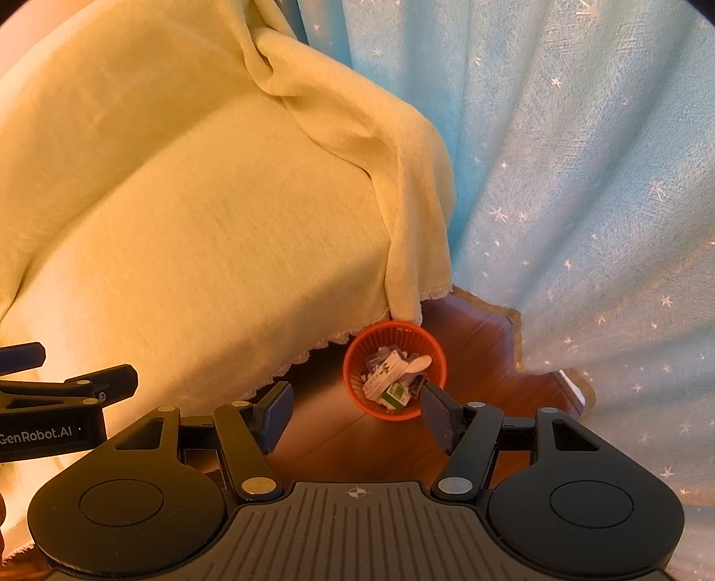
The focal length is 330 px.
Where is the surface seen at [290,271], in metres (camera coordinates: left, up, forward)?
(0.108, 0.056, 0.506)

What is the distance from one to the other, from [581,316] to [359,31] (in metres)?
0.606

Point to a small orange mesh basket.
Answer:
(393, 333)

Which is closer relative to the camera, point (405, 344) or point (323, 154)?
point (323, 154)

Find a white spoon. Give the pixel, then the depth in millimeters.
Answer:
(420, 364), 720 millimeters

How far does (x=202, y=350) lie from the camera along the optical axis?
1.533 ft

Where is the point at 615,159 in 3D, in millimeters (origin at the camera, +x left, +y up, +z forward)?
(-296, 172, 276)

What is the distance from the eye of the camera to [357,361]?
712mm

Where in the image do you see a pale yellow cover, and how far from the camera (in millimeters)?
(188, 223), 529 millimeters

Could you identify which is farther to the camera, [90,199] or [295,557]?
[90,199]

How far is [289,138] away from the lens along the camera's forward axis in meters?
0.582

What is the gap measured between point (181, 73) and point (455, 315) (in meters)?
0.888

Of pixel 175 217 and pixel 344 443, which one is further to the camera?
pixel 344 443

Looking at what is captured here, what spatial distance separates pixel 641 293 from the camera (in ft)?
1.166

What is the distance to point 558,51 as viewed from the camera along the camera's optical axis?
0.714 feet

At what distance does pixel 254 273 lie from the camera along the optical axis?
501mm

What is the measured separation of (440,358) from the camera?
671 mm

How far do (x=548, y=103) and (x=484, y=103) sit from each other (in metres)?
0.113

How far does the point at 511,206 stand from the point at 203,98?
0.671 metres

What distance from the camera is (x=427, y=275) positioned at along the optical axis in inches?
25.66
